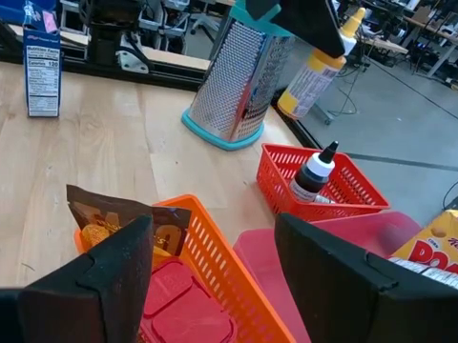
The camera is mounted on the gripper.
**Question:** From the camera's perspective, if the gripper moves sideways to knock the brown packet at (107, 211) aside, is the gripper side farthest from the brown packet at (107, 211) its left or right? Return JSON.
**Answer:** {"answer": "right"}

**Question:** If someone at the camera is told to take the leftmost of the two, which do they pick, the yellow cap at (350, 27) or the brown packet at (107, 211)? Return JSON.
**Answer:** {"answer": "the brown packet"}

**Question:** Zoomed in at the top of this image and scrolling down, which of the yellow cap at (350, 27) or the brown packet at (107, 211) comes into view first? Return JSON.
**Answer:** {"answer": "the yellow cap"}

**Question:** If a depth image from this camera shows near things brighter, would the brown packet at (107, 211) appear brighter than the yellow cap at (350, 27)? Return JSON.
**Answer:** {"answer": "yes"}

